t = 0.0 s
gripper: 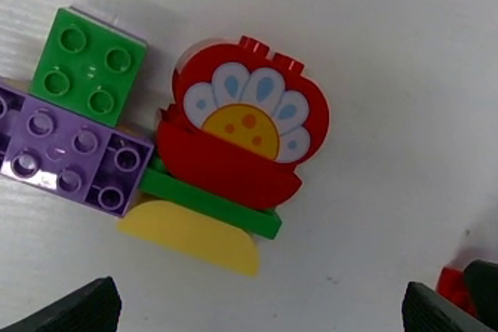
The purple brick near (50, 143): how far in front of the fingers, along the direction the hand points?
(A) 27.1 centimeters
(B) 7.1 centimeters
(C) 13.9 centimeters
(B) 7.1 centimeters
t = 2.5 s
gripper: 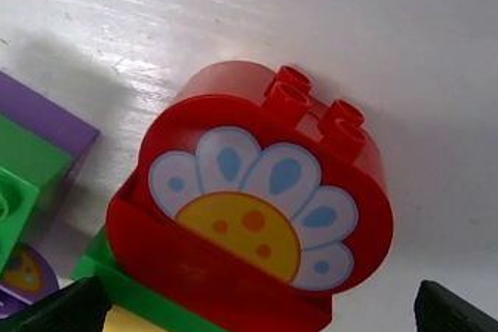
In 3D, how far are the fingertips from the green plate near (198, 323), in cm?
1.9 centimeters
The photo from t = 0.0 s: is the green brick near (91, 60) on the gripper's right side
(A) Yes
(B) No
(B) No
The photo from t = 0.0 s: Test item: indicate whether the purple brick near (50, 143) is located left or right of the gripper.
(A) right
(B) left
(B) left
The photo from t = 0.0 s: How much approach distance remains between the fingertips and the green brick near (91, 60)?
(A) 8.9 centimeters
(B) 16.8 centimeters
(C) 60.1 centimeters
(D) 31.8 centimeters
(A) 8.9 centimeters
